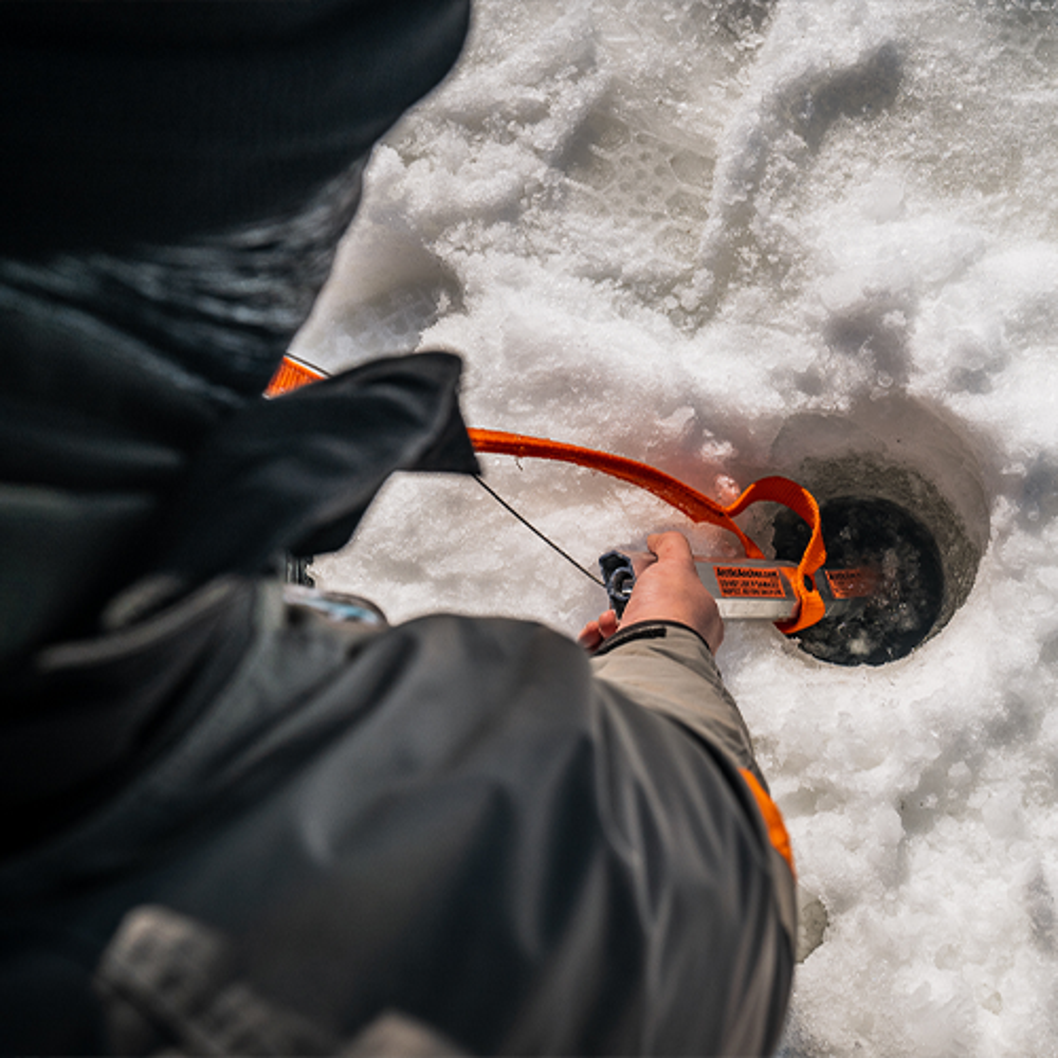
**How far is the ice hole @ column 887, row 521 from me, looking through this camera? (Unit: m) Answer in JSON.**
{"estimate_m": 0.818}

**distance camera the spot at column 621, row 792
(Unit: m) Answer in JSON.**
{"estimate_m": 0.346}

**Tell me which of the spot at column 142, row 297 and the spot at column 756, row 271 is more distant from the lens. Answer in JSON.**
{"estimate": "spot at column 756, row 271"}

**What's the range from the camera to the spot at column 123, row 657? (Unit: m) Answer in JSON.**
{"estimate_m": 0.286}

**How far apart, point to point, are the ice hole @ column 887, row 521 and the spot at column 142, row 297? (Unit: m) Answer in JSON.**
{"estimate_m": 0.698}

**how far apart the spot at column 123, row 657 and the spot at column 756, row 271
(Unit: m) Answer in JSON.**
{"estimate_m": 0.652}

